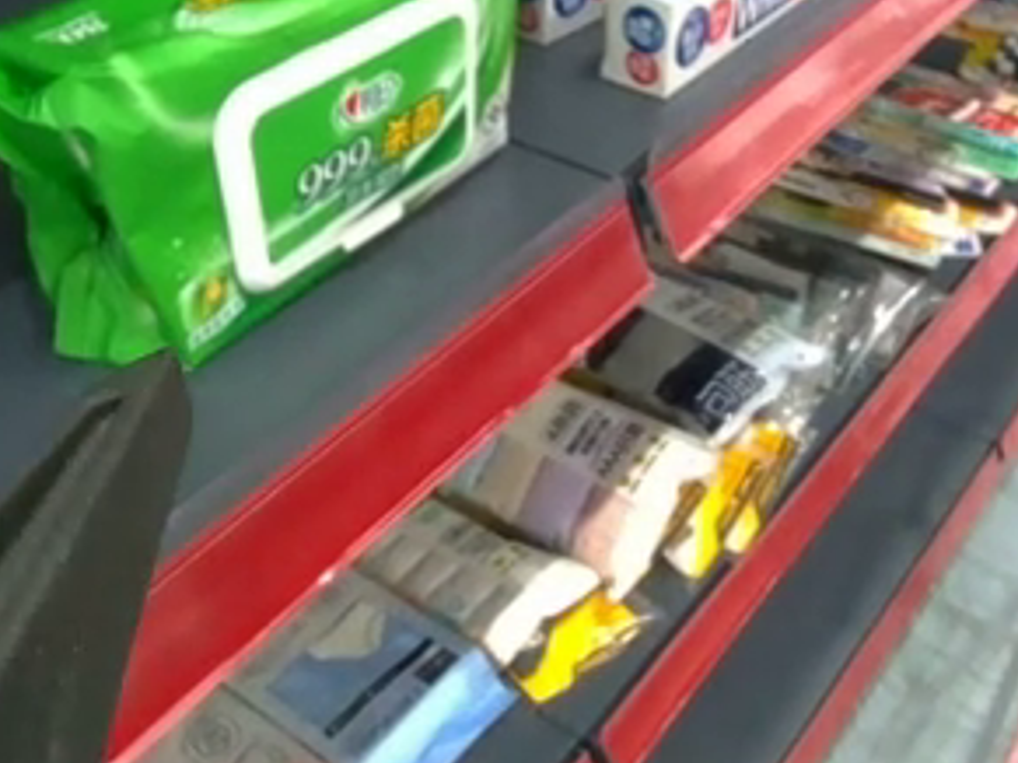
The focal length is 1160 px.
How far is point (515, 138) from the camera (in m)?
0.477
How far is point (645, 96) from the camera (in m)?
0.500
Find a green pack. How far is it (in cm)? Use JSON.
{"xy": [243, 103], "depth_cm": 33.2}
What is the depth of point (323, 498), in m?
0.356
